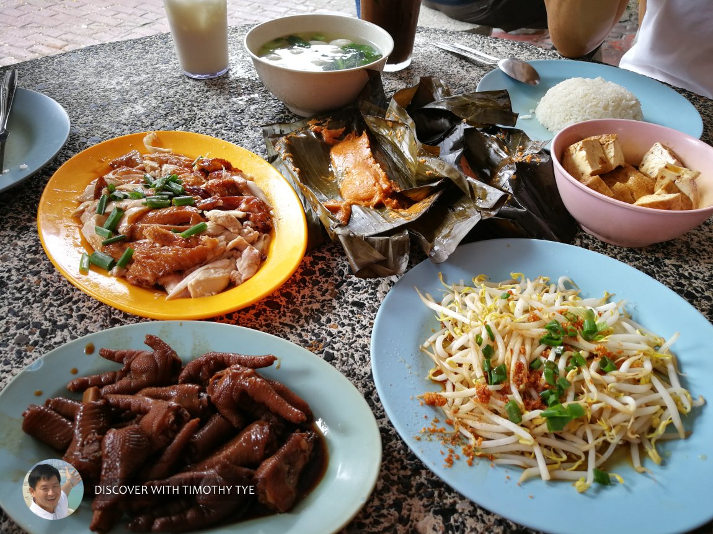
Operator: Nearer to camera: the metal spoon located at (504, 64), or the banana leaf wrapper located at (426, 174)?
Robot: the banana leaf wrapper
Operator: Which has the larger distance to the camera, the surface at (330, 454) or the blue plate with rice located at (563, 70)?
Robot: the blue plate with rice located at (563, 70)
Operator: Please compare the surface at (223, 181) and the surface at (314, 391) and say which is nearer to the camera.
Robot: the surface at (314, 391)
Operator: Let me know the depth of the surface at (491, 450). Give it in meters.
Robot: 0.389 m
